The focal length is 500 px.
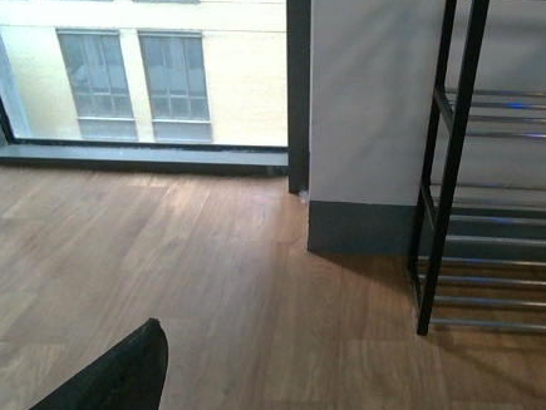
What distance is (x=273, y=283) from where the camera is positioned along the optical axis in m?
0.907

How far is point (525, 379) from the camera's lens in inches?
26.92

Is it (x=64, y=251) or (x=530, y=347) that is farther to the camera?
(x=64, y=251)

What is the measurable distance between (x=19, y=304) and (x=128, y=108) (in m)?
0.731

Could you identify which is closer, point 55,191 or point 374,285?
point 374,285

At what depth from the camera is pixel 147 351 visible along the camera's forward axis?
0.300 ft

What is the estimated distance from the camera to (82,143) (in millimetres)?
1543

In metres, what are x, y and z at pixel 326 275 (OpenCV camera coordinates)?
(0.101, 0.130, 0.919)

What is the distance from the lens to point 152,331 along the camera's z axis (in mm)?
95

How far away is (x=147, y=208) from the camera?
47.10 inches

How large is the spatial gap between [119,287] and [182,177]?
0.462 m

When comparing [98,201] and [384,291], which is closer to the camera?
[384,291]

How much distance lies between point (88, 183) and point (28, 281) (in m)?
0.421

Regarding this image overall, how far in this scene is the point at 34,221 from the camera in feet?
3.846

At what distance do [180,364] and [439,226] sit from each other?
16.99 inches

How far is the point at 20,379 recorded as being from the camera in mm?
749

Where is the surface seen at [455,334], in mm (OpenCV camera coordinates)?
(291, 207, 767)

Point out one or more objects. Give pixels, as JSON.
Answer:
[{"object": "window", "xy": [134, 38]}]
